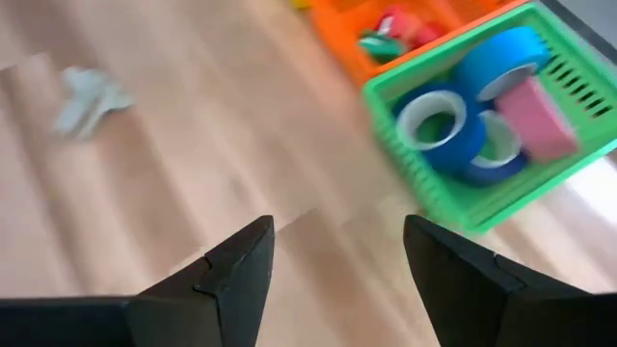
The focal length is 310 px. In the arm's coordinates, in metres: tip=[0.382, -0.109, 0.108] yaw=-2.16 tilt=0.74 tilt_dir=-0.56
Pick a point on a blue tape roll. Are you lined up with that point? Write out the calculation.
Blue tape roll: at (508, 58)
Spot straight below the gripper: (336, 262)
Gap right in the image ≈ 0.115 m
Gap up in the image ≈ 0.124 m
Image right, in the arm's axes = (cos(yaw), sin(yaw)) = (cos(-2.16), sin(-2.16)) = (-0.556, -0.831)
Image up, in the arm's axes = (-sin(yaw), cos(yaw)) = (0.831, -0.556)
Move = gap right × image right + gap up × image up = 0.115 × (-0.556, -0.831) + 0.124 × (0.831, -0.556) = (0.039, -0.165) m
New position = tip + move = (0.382, -0.109) + (0.039, -0.165) = (0.421, -0.274) m
Length of the move = √(0.039² + (-0.165)²) = 0.170 m
Lined up (within 0.02 m)? 0.170 ≥ 0.02, so no
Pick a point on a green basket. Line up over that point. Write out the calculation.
Green basket: at (590, 86)
Spot straight below the gripper: (336, 262)
Gap right in the image ≈ 0.180 m
Gap up in the image ≈ 0.114 m
Image right, in the arm's axes = (cos(yaw), sin(yaw)) = (cos(-2.16), sin(-2.16)) = (-0.556, -0.831)
Image up, in the arm's axes = (-sin(yaw), cos(yaw)) = (0.831, -0.556)
Move = gap right × image right + gap up × image up = 0.180 × (-0.556, -0.831) + 0.114 × (0.831, -0.556) = (-0.005, -0.213) m
New position = tip + move = (0.382, -0.109) + (-0.005, -0.213) = (0.377, -0.322) m
Length of the move = √((-0.005)² + (-0.213)²) = 0.213 m
Already lined up (within 0.02 m)? 0.213 ≥ 0.02, so no
